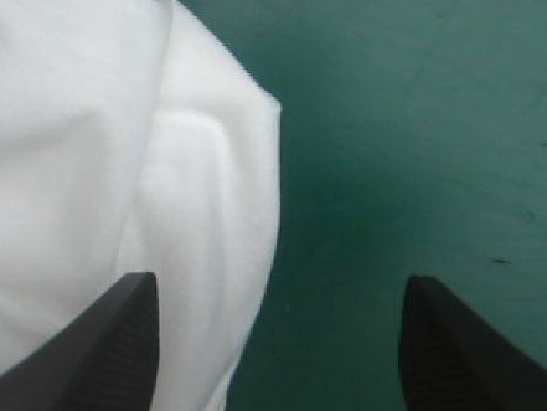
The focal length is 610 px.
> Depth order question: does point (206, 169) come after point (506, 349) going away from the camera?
Yes.
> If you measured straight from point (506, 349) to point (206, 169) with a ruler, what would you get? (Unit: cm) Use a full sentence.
Measured point to point, point (506, 349) and point (206, 169) are 8.1 cm apart.
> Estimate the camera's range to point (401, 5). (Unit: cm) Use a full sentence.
The range from the camera to point (401, 5) is 15.4 cm.
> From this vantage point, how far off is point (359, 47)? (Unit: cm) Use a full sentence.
Point (359, 47) sits 15.7 cm from the camera.
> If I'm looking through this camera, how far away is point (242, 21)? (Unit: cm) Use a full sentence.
From the viewpoint of this photo, point (242, 21) is 15.5 cm away.
